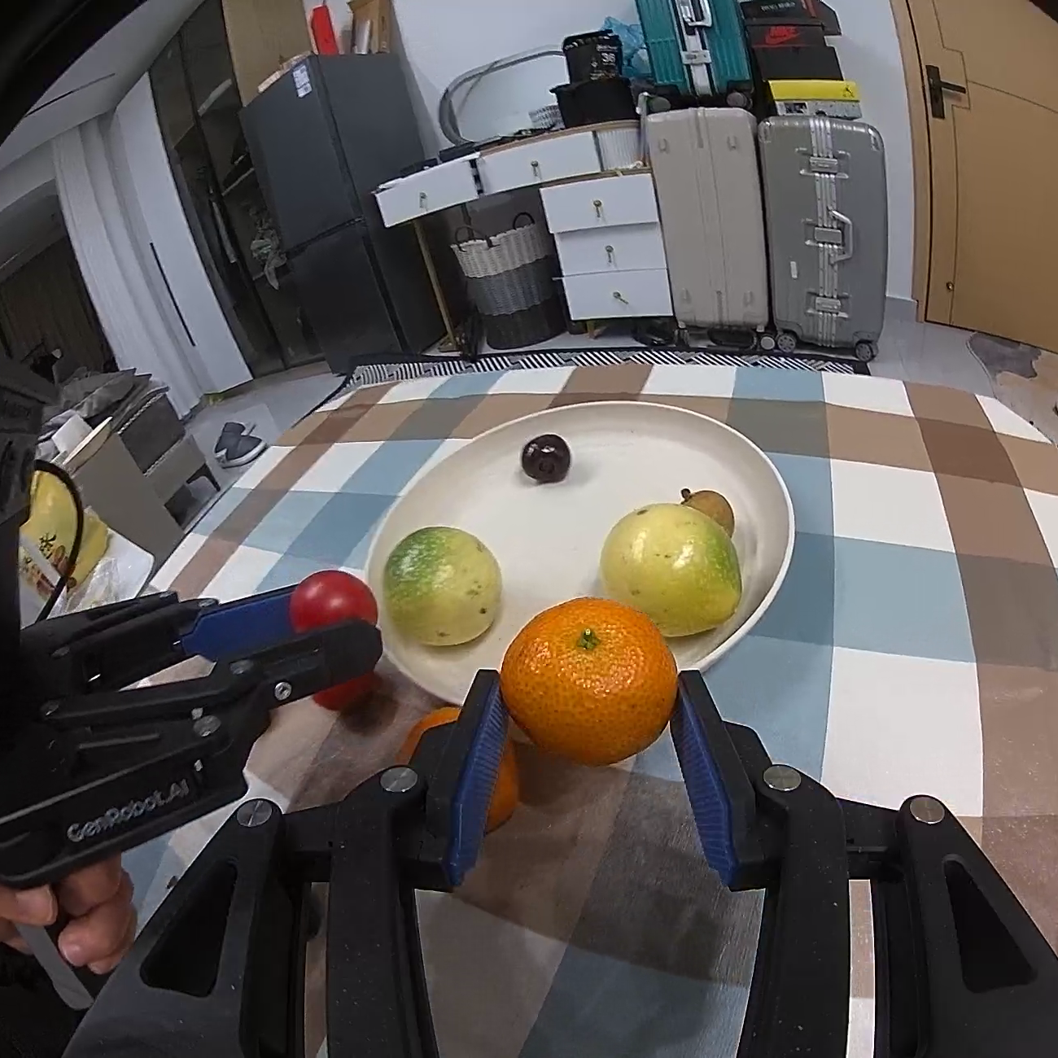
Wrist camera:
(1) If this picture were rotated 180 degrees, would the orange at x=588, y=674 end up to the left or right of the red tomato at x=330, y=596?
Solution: left
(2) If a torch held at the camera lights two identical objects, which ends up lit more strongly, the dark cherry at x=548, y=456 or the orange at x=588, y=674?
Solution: the orange
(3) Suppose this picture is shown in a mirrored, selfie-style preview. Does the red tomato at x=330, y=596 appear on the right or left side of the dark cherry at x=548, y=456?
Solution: right
